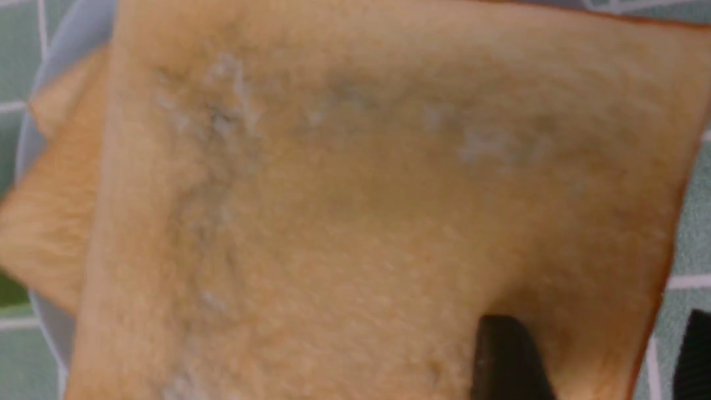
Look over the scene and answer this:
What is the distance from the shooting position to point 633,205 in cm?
10.7

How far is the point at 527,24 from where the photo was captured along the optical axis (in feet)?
0.38

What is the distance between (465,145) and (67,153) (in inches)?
3.67

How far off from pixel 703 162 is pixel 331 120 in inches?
4.02

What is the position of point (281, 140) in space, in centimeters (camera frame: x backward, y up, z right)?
(-12.5, 1.2, -1.6)

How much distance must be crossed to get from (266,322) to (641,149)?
0.08 metres

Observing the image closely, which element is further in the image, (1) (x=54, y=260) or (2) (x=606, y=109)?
(1) (x=54, y=260)

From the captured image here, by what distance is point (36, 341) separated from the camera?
0.691ft

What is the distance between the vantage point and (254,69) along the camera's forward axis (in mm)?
127

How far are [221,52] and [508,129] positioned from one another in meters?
0.06

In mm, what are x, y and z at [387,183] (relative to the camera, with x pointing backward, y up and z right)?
(-120, 3, 6)

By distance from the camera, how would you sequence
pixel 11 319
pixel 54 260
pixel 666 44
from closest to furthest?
pixel 666 44, pixel 54 260, pixel 11 319

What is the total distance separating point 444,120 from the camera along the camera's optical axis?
118 millimetres

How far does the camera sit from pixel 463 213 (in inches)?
4.56

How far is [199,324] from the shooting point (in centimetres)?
12.4

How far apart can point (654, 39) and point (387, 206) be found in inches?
2.30

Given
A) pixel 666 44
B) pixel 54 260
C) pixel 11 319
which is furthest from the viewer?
pixel 11 319

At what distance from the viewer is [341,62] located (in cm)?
12.3

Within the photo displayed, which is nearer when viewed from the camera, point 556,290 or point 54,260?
point 556,290

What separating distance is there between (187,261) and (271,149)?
30mm

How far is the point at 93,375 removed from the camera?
0.13 metres

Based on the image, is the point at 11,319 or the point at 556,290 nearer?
the point at 556,290

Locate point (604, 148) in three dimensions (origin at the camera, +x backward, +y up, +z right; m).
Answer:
(-0.110, 0.010, 0.046)
